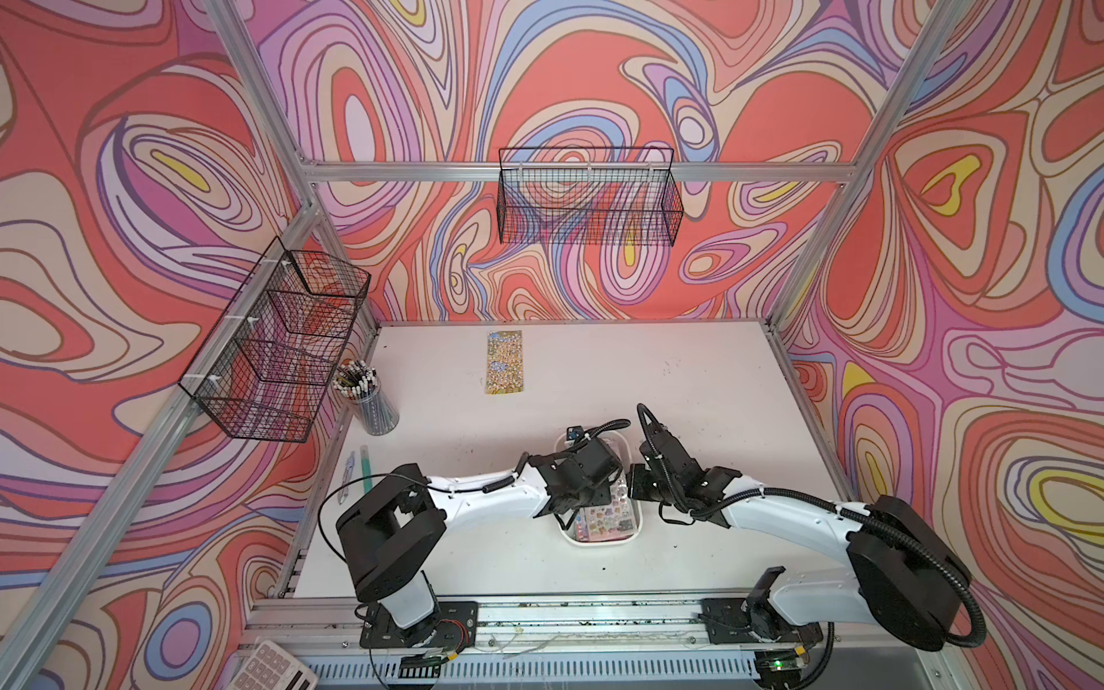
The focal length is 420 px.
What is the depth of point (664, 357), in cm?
115.0
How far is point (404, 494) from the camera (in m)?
0.494
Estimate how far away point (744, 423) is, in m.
1.011
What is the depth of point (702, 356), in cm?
114.9
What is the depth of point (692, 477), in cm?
67.8
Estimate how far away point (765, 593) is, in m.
0.650
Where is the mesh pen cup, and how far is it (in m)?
(382, 418), 0.966 m
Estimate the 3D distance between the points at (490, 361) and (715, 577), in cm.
71.4
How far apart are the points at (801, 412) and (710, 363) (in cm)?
24.4
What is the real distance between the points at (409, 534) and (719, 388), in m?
0.872
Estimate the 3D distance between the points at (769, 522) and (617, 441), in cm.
40.3
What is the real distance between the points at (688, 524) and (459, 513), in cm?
42.4
